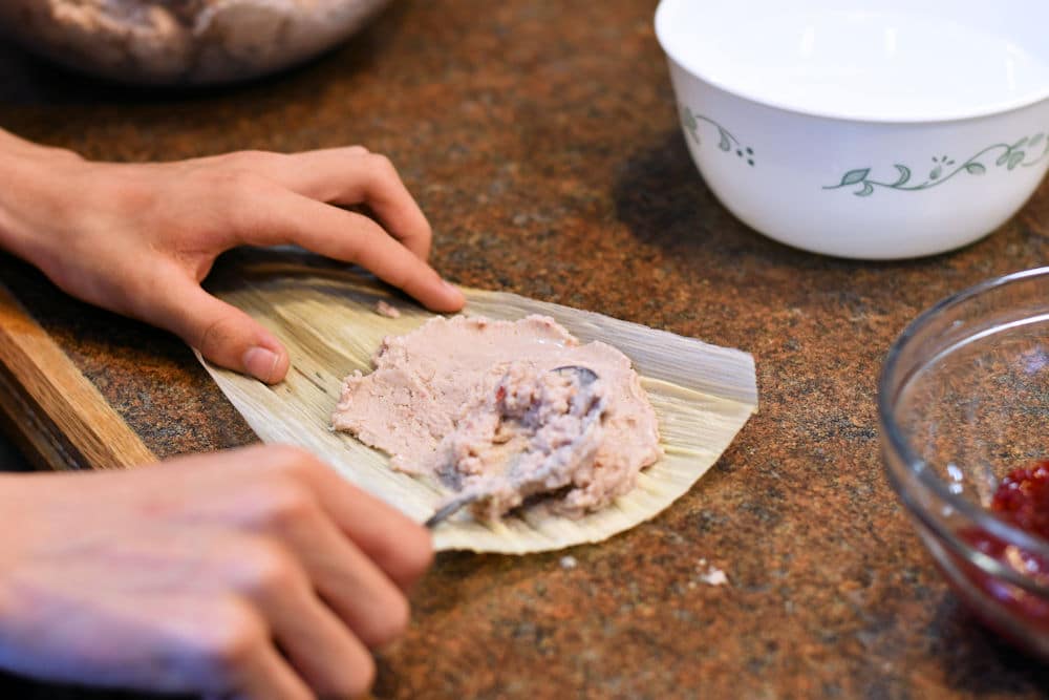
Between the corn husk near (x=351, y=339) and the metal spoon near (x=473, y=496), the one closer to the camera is the metal spoon.
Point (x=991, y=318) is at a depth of 52 centimeters.
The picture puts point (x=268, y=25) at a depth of 67 centimeters.
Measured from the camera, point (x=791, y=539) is 48 centimeters away.
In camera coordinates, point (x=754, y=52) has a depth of 62 centimeters.
